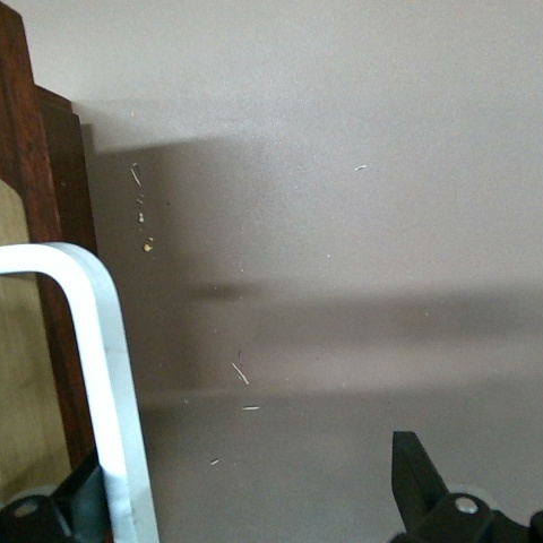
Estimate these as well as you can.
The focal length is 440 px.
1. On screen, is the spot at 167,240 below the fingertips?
No.
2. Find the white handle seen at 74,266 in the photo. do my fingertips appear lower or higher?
Lower.
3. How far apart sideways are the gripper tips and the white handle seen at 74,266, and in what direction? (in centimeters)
4.7 cm to the left.
